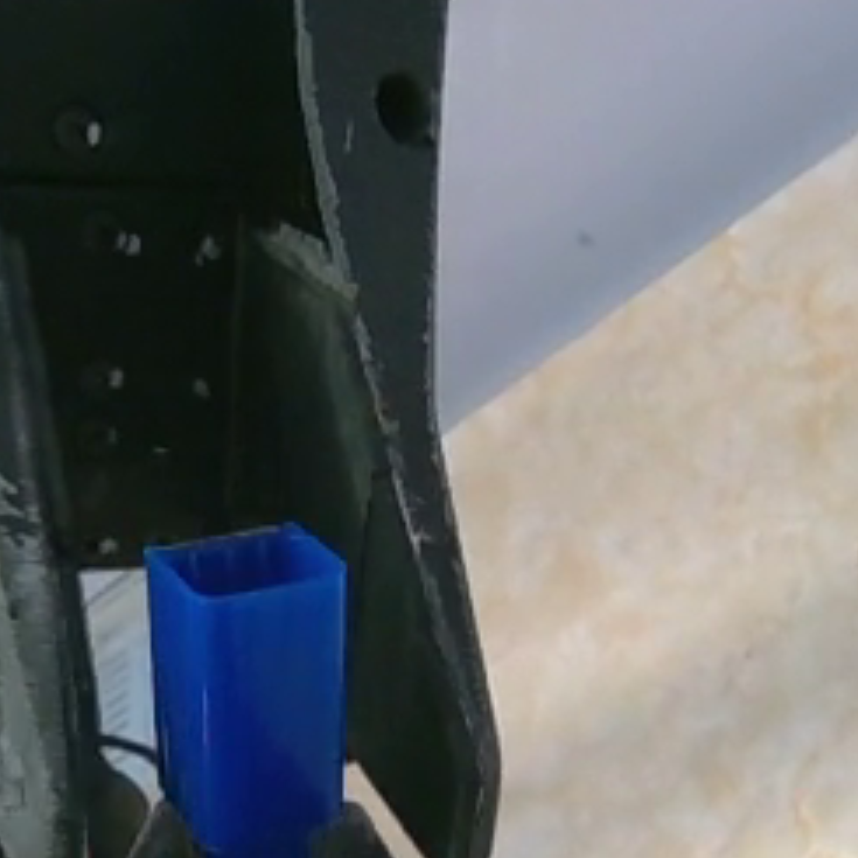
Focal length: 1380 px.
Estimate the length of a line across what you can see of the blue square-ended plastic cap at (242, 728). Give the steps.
Physical size ≈ 1.6 cm
Edges: (159, 728), (344, 728)
Size in the image = 344 − 159 = 185 px
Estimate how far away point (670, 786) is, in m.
0.467
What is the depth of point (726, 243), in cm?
59.8
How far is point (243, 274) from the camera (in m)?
0.162
